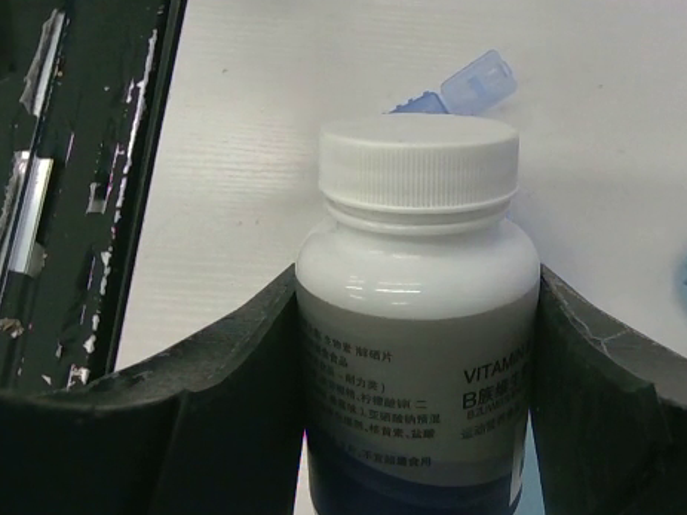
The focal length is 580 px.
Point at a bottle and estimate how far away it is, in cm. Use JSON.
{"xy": [419, 278], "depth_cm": 9.8}
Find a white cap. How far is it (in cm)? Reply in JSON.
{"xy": [389, 162], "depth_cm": 9.6}
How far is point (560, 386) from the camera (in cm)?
10.5
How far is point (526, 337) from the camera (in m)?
0.112
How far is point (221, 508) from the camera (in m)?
0.076
